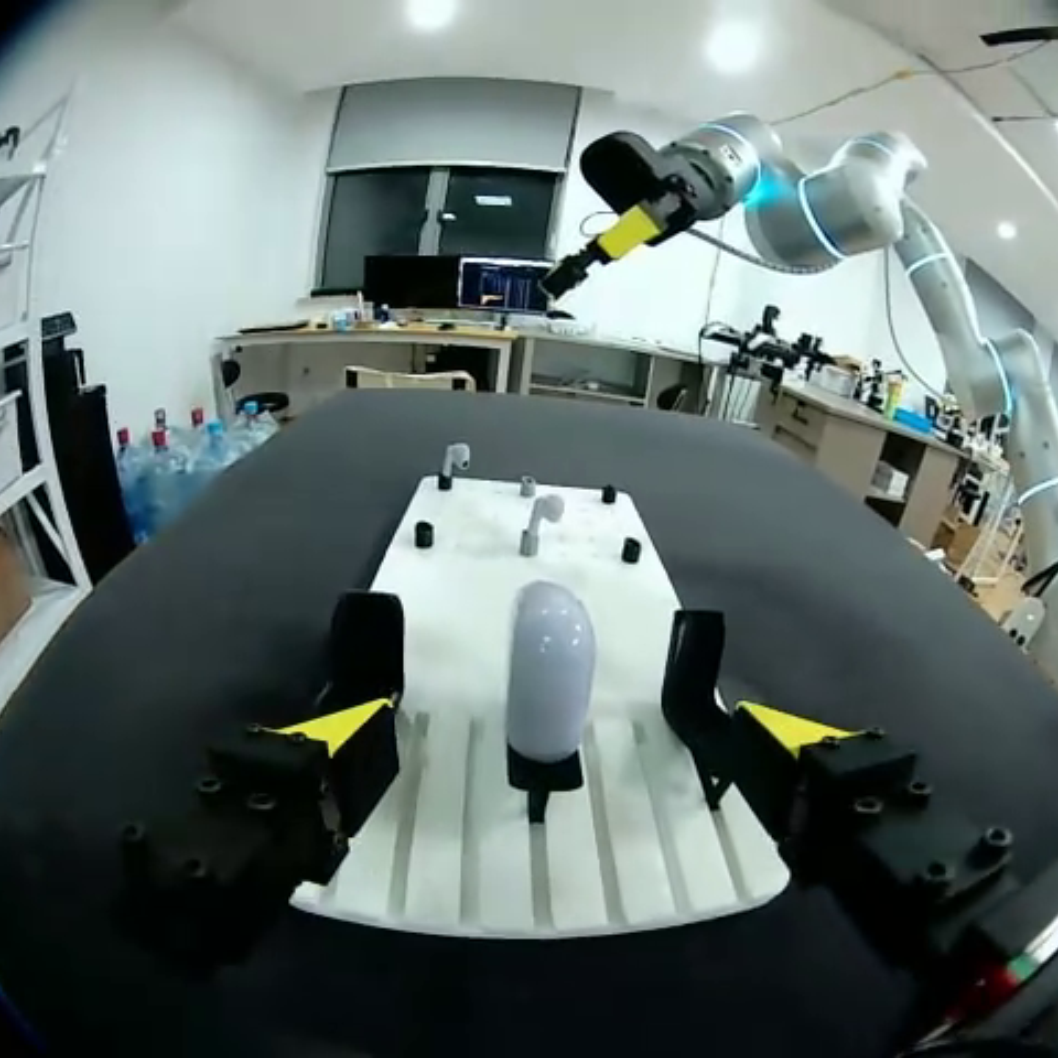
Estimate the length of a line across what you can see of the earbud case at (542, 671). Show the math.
Real span ≈ 2.2 cm
Edges: (509, 669), (591, 675)
Span in the image = sqrt((591 - 509)^2 + (675 - 669)^2) = 82 px
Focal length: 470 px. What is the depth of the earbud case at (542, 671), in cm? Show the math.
Depth = focal length * real span / span in the image = 470 * 2.2 / 82 = 12.6 cm
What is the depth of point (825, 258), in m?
0.357
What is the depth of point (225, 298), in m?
1.798
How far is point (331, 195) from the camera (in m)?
2.110
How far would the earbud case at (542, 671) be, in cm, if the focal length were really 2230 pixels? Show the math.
Depth = focal length * real span / span in the image = 2230 * 2.2 / 82 = 59.8 cm
